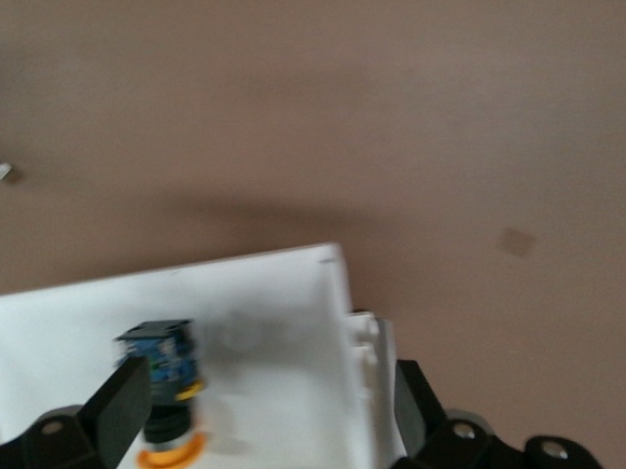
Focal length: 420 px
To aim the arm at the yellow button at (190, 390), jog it 5.4 cm left and 5.0 cm down.
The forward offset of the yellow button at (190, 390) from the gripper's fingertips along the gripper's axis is 7.0 cm.
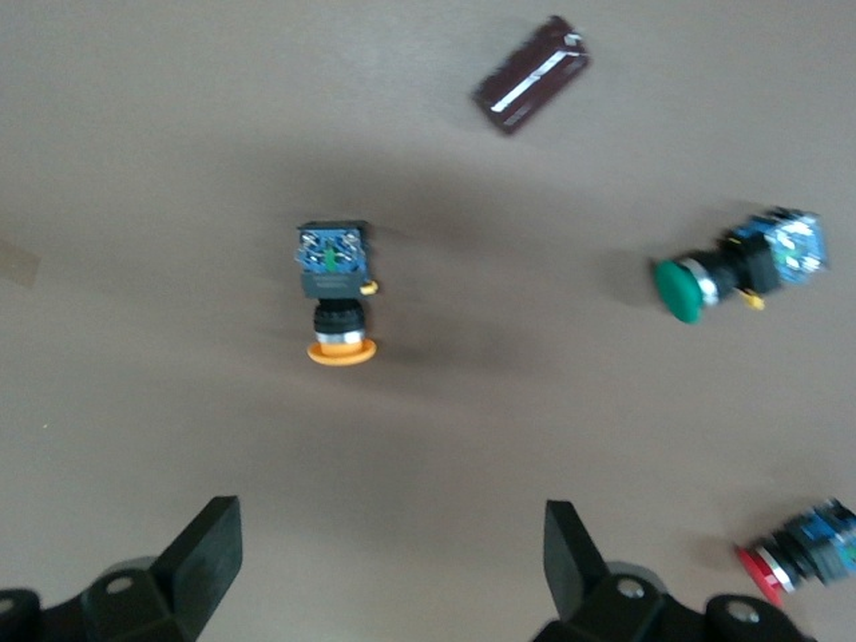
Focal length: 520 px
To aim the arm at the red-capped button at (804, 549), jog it 26.5 cm right and 11.4 cm down.
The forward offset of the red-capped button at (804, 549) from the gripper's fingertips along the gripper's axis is 16.8 cm.
